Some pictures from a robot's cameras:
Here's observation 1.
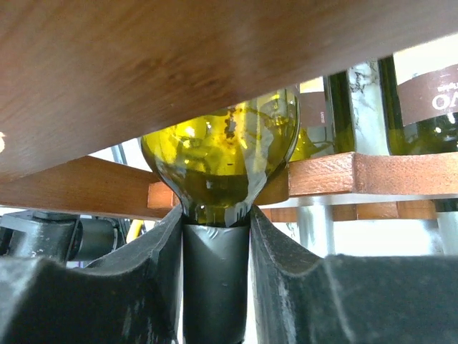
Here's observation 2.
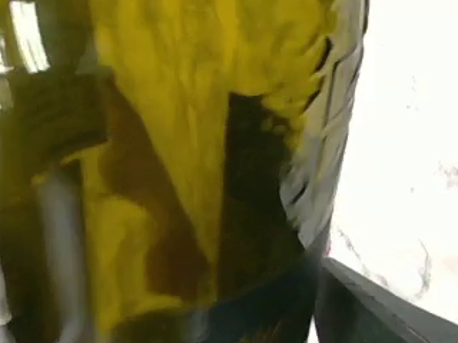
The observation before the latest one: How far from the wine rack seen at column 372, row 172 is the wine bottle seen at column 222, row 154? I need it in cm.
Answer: ~5.6 centimetres
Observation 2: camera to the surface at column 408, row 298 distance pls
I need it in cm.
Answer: ~27.4 centimetres
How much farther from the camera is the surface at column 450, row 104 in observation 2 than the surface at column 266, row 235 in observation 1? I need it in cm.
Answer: 15.9 centimetres
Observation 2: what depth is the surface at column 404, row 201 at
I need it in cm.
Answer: ~27.6 centimetres
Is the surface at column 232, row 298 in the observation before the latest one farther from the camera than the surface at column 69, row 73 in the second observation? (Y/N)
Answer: Y
